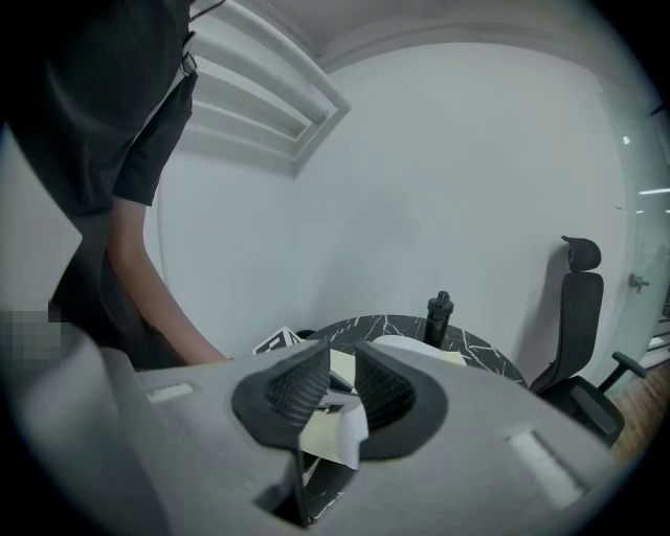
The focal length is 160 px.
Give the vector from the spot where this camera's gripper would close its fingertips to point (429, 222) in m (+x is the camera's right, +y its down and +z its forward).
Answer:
(0.495, -0.281, 0.639)

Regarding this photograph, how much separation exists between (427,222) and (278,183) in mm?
1053

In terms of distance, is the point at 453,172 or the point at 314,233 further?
the point at 314,233

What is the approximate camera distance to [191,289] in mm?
685

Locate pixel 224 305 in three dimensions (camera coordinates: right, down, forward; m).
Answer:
(-0.699, 0.246, 0.852)

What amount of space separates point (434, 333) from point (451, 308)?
110 millimetres

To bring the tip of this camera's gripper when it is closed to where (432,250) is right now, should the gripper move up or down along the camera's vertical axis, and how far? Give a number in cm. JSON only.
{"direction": "up", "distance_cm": 13.3}

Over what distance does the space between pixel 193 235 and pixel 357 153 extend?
1.076 m

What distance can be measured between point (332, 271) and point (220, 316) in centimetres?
80.4

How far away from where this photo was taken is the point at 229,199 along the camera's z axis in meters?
0.821

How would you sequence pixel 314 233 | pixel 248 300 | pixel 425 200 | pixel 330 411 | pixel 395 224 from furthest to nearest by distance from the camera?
pixel 314 233 > pixel 248 300 > pixel 395 224 > pixel 425 200 > pixel 330 411

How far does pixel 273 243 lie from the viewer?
1114 mm

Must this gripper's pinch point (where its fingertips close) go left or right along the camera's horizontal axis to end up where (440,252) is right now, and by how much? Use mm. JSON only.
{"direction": "right", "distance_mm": 551}

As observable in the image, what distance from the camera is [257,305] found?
1.046 m

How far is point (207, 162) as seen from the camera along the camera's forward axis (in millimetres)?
667

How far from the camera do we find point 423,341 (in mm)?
530

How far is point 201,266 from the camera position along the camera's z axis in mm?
731

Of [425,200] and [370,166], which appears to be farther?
[370,166]

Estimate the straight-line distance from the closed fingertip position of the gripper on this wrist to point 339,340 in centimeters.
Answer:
55.8

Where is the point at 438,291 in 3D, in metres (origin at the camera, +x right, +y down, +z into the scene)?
(0.559, 0.142, 0.779)

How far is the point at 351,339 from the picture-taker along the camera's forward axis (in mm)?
609

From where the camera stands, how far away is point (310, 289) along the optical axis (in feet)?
4.219

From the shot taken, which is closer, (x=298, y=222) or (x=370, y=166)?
(x=370, y=166)

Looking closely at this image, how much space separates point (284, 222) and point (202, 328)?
0.911 metres

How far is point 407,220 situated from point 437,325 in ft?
1.853

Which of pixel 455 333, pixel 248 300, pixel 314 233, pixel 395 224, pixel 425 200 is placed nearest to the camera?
pixel 455 333

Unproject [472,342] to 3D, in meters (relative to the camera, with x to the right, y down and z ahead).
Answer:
(0.542, 0.307, 0.477)
